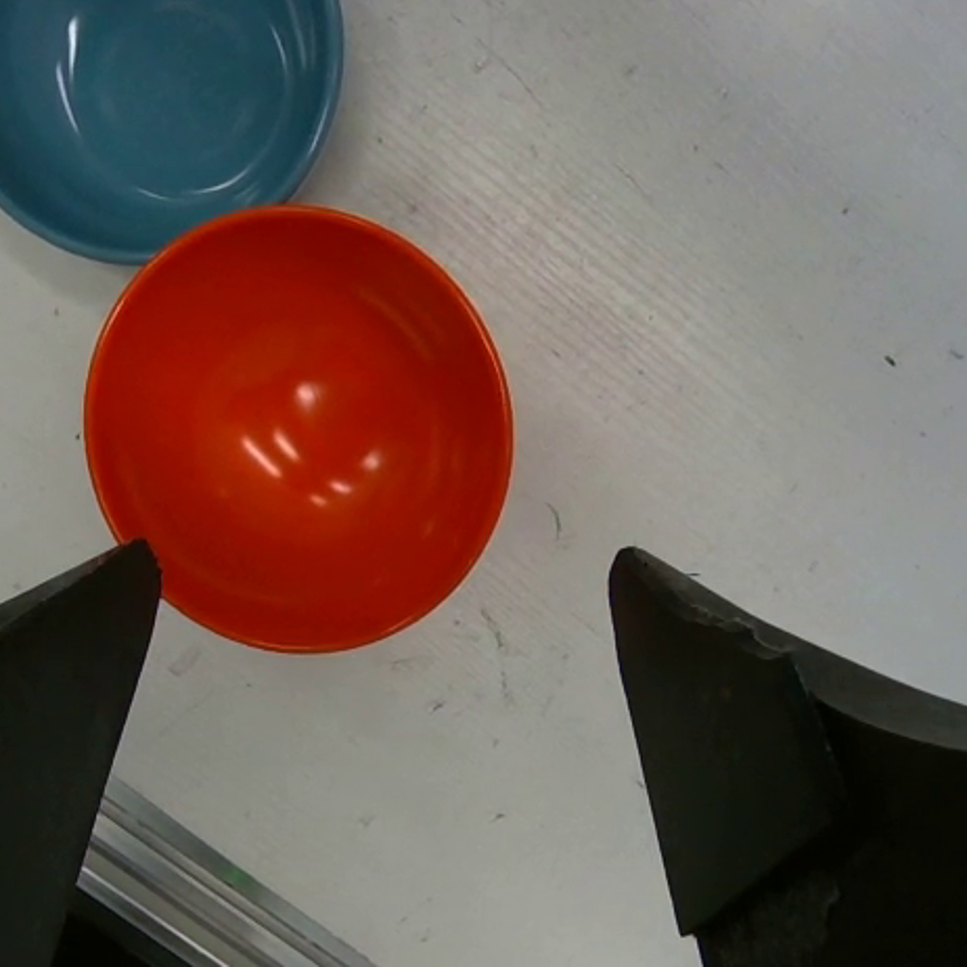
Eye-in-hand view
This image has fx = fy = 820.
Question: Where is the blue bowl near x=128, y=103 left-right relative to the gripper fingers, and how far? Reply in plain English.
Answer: Just about 86 millimetres left.

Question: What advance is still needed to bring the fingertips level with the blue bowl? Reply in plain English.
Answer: About 174 millimetres along the axis.

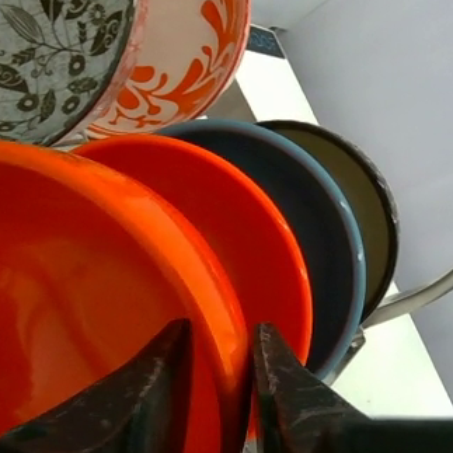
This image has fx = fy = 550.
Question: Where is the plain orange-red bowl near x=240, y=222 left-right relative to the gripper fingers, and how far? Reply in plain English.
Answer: Just about 5 millimetres right.

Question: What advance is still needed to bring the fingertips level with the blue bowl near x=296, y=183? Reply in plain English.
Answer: About 72 millimetres along the axis.

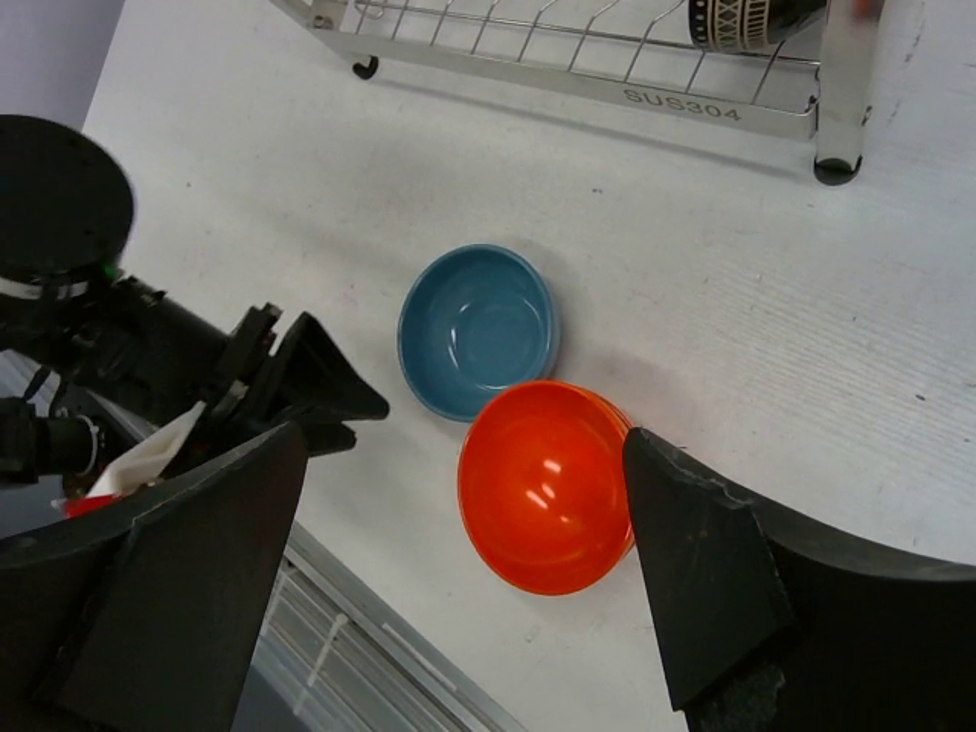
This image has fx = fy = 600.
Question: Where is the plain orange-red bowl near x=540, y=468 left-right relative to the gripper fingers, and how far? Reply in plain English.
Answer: Just about 35 millimetres right.

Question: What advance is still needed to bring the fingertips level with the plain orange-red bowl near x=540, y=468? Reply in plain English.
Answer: About 94 millimetres along the axis.

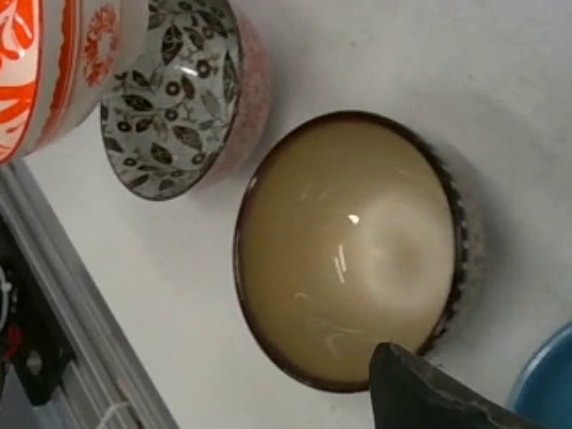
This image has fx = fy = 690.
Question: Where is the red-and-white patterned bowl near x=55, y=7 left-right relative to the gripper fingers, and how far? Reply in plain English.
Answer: Just about 43 millimetres left.

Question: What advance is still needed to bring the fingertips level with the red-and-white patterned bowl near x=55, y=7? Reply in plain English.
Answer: About 115 millimetres along the axis.

